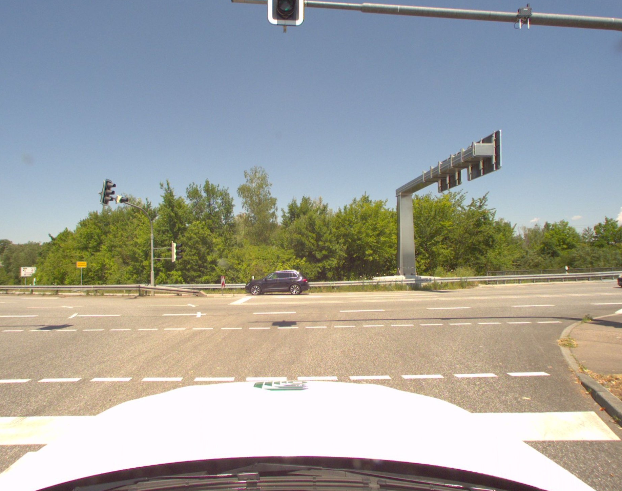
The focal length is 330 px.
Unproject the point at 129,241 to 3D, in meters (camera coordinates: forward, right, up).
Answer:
(34.68, -20.28, 0.54)

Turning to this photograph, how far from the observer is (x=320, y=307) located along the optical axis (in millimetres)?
12471

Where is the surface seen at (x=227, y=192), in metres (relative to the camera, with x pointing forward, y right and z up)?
(35.84, -9.31, 5.80)

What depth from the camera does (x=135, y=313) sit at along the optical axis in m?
11.0

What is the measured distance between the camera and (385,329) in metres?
7.63

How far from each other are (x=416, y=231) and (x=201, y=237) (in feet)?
69.0

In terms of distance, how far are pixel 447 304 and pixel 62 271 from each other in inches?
1693

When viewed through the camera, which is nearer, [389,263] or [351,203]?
[351,203]

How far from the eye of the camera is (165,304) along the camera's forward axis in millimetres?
14429

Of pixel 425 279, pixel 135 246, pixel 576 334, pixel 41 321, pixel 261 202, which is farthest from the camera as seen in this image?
pixel 261 202

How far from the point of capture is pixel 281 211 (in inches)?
1275

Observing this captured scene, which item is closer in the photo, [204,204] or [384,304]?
[384,304]

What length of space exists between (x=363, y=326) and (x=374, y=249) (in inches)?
867

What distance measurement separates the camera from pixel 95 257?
37100 mm

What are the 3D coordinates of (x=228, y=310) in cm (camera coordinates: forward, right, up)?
(1158, -301, -233)

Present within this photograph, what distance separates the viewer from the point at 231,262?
27.7 m

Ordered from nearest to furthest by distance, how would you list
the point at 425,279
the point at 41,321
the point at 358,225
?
the point at 41,321 < the point at 425,279 < the point at 358,225

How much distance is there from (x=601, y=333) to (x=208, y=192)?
1268 inches

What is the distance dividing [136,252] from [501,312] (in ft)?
95.7

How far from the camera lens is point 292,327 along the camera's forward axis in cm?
800

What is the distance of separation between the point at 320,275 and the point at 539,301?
52.4 ft

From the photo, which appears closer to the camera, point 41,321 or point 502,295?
point 41,321

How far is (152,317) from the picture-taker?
9.80 m
